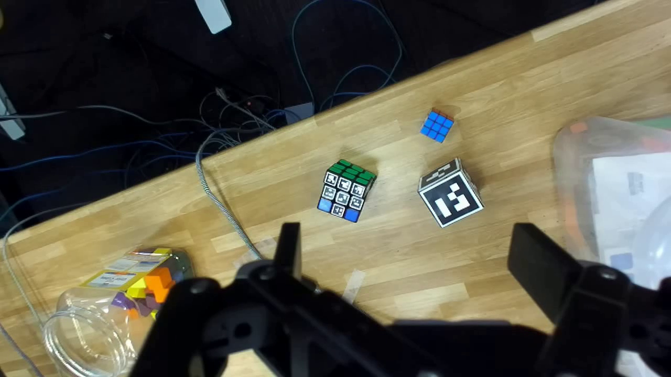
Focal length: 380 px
The point at (312,69) is farther from the camera than the point at (619,241) by 0.91 m.
The depth of the point at (328,44) is 1.21 m.
Subtracting the depth of the point at (394,213) from that of the point at (359,87) gives 0.69 m.
Relative to the camera, the point at (216,32) sits at a depth of 1.25 m.
Between the point at (424,142) and the point at (328,44), the distance is 0.82 m.
The point at (424,142) has a depth from the camera of 0.50 m.
As the crow flies, the point at (359,87) to the point at (312,69) is 0.16 m.
